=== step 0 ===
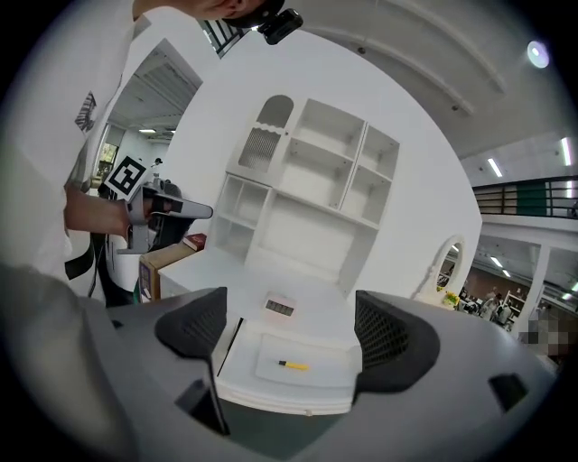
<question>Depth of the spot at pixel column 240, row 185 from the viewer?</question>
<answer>0.92 metres</answer>
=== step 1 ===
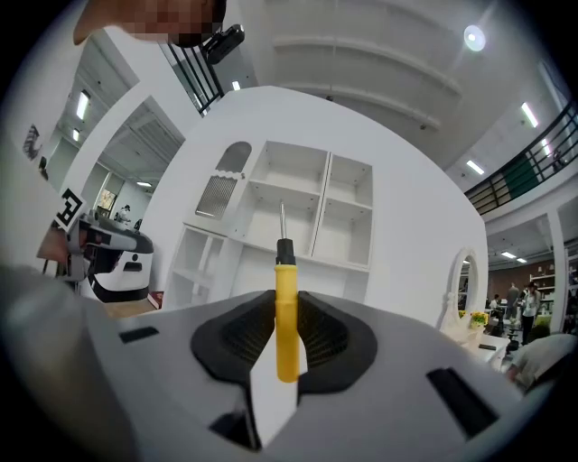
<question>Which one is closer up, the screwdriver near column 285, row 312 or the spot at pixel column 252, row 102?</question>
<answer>the screwdriver near column 285, row 312</answer>
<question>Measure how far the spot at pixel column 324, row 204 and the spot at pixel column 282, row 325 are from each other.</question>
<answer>0.61 metres</answer>
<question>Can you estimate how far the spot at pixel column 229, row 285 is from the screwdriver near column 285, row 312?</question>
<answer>0.76 metres</answer>
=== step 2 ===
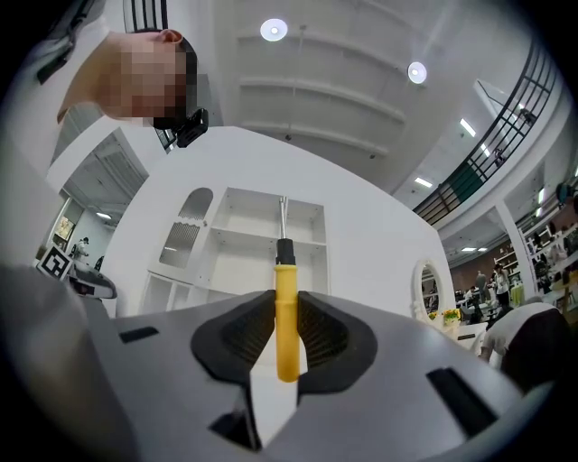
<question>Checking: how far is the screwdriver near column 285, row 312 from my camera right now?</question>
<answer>0.10 metres</answer>
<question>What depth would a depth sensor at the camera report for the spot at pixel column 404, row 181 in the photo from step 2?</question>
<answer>3.73 metres</answer>
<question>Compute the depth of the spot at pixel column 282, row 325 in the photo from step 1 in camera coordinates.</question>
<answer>0.10 metres</answer>
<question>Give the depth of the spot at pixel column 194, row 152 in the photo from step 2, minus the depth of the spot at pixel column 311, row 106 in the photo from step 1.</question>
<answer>0.19 metres</answer>
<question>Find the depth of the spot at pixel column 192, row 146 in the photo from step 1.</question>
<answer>1.30 metres</answer>
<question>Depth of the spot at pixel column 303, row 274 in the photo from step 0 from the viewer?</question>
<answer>1.00 metres</answer>
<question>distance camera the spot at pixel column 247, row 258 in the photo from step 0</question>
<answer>0.79 metres</answer>
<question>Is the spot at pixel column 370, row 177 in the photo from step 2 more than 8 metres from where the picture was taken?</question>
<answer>no</answer>
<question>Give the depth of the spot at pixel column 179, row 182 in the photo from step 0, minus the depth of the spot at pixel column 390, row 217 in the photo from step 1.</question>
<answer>0.26 metres</answer>
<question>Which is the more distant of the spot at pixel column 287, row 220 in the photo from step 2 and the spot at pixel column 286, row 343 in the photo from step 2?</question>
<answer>the spot at pixel column 287, row 220 in the photo from step 2</answer>
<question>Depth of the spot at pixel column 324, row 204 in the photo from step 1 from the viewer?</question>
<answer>0.65 metres</answer>
